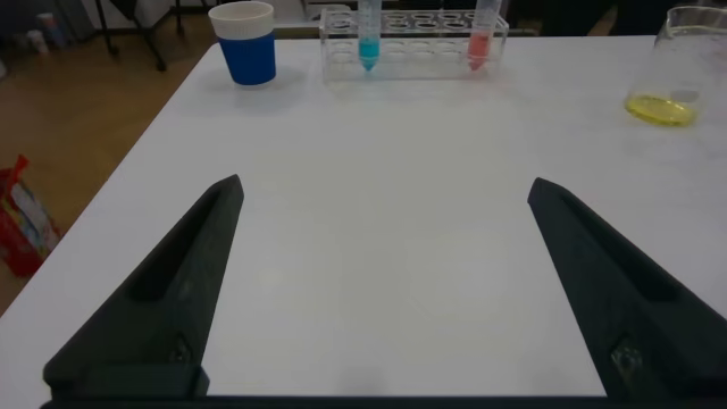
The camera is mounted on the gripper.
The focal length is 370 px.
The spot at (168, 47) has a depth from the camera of 2.52 m.
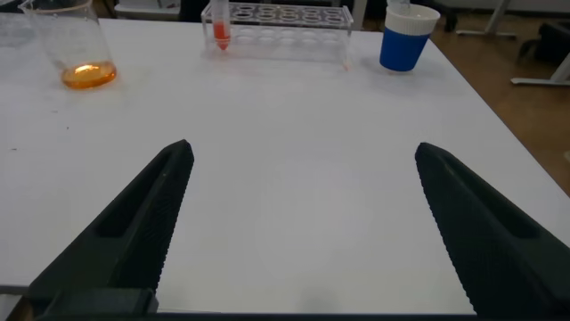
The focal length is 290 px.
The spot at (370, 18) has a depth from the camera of 2.90 m.
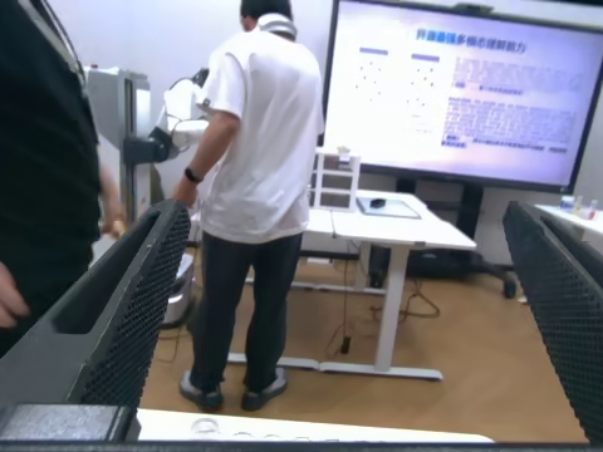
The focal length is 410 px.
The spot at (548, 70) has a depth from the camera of 2.70 m.
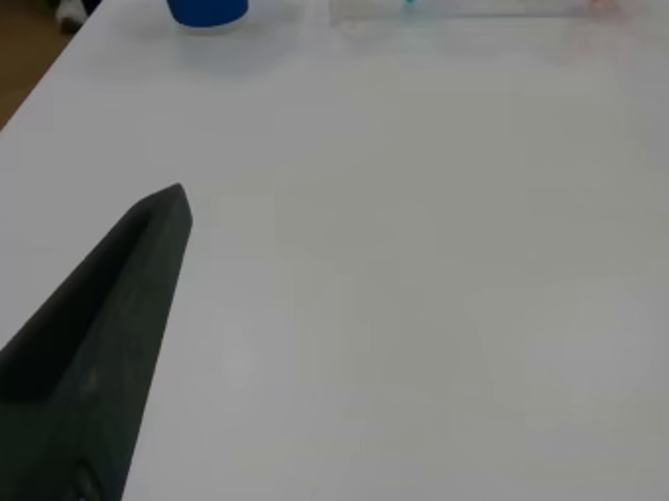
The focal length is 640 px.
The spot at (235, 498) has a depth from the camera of 0.23 m.
